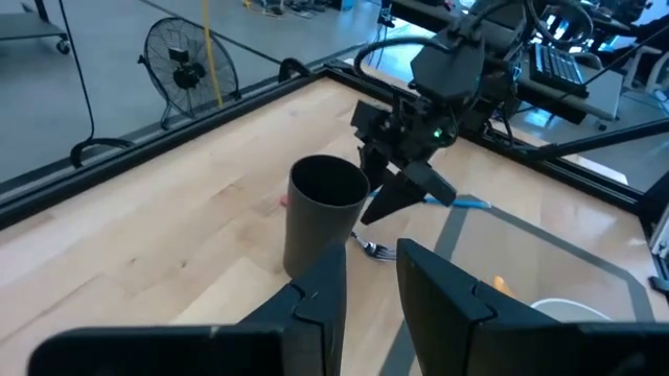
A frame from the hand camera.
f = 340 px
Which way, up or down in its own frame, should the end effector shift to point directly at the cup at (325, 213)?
down
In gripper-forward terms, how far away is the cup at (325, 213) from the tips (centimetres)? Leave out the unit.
17.6
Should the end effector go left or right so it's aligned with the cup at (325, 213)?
left
